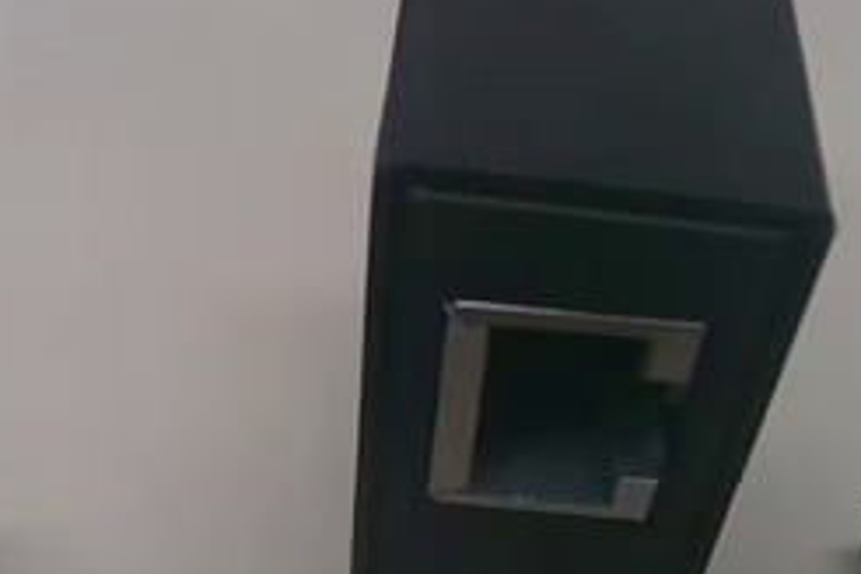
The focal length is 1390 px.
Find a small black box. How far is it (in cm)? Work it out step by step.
Position in the image: (586, 218)
Edges: (367, 259), (806, 300)
Size in pixels = sqrt((806 - 367)^2 + (300 - 259)^2) = 441 px
True size ≈ 2.0 cm
Depth = focal length * true size / size in pixels = 1390 * 2.0 / 441 = 6.3 cm
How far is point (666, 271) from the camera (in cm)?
6.1
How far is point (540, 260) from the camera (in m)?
0.062
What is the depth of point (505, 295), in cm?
6.3
